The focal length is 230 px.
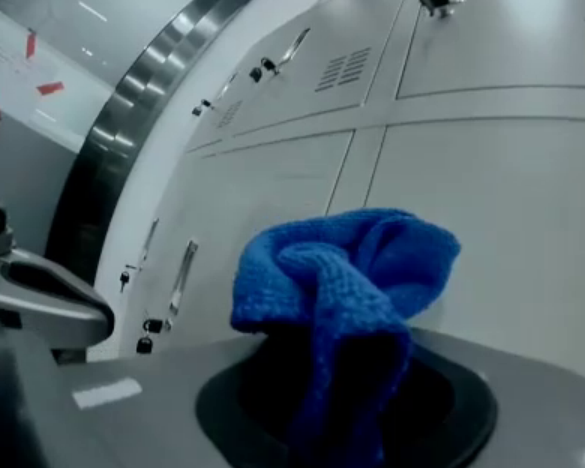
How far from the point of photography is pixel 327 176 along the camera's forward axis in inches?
7.20

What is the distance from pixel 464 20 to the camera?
12.2 cm

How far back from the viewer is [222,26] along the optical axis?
0.597 metres

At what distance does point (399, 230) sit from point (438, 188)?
1.97 inches

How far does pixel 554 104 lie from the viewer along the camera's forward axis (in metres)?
0.064

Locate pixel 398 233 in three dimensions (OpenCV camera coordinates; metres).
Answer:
(0.046, 0.000, 0.093)

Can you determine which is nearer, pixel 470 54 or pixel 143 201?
pixel 470 54

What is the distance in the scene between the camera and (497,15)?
0.096 m

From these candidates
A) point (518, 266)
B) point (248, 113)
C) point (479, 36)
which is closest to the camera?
point (518, 266)

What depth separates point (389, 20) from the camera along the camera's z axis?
0.200m

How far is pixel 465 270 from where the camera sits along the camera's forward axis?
0.304 ft

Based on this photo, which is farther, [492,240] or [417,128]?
[417,128]

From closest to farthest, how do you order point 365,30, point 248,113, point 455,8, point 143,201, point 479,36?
point 479,36 < point 455,8 < point 365,30 < point 248,113 < point 143,201

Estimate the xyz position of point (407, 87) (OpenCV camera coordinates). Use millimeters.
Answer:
(92, -124, 150)

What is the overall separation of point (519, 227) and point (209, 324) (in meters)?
0.280

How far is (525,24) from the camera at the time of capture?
0.249 feet

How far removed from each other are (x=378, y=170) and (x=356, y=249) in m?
0.079

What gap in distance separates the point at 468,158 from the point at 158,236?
1.879ft

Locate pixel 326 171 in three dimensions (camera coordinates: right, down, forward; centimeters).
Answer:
(2.7, -5.3, 18.5)

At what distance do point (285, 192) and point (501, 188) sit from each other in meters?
0.176

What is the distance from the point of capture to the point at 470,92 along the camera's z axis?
10.9 cm

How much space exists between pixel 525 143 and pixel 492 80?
0.063 meters

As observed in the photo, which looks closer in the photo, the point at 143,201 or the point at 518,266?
the point at 518,266
